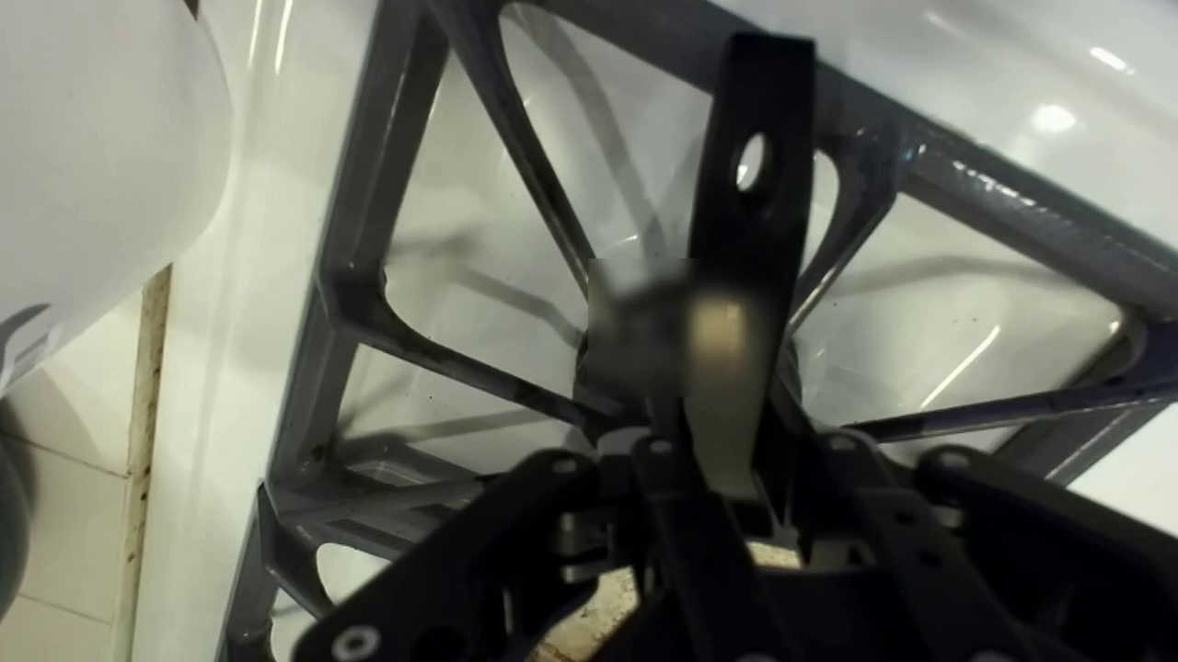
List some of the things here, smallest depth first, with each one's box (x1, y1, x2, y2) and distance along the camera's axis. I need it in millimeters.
1. white plastic container: [0, 0, 231, 394]; 162 mm
2. grey metal stove grate: [218, 0, 1178, 662]; 259 mm

